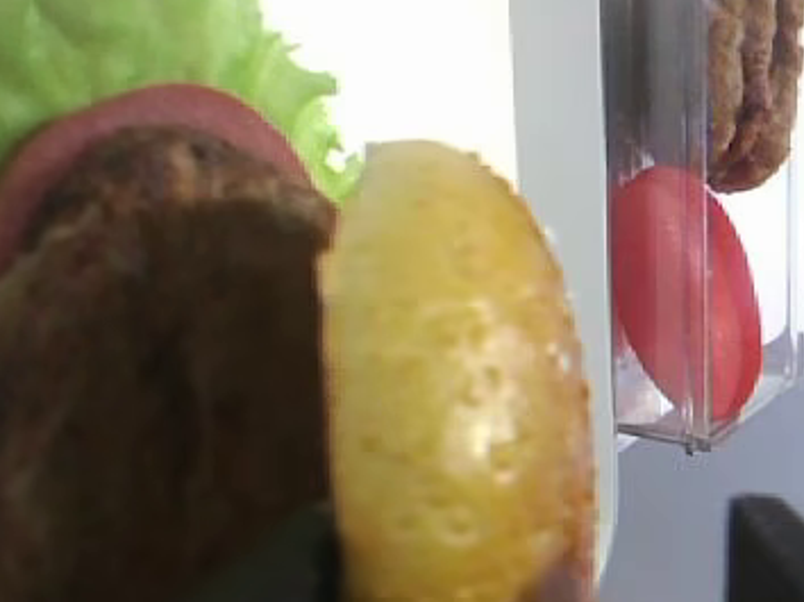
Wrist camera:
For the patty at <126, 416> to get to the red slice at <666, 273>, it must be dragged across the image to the right.
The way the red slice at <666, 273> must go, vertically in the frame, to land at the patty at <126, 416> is down.
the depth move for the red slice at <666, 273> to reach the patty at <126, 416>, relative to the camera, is closer
